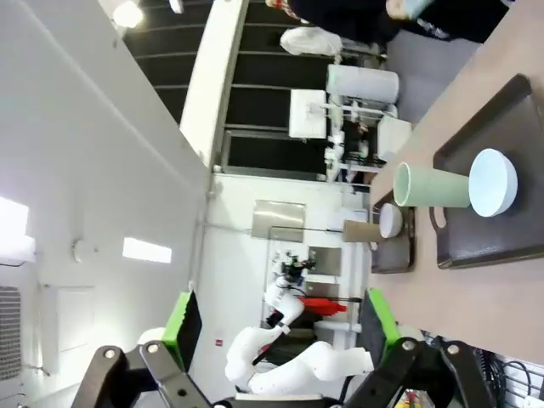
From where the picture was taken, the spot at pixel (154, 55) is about 4.8 m away.
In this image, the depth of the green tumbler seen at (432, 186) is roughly 0.6 m.
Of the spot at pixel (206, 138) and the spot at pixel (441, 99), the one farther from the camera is the spot at pixel (206, 138).
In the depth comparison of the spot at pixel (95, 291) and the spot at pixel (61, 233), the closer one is the spot at pixel (61, 233).
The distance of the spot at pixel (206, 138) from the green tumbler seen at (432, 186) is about 4.2 m.
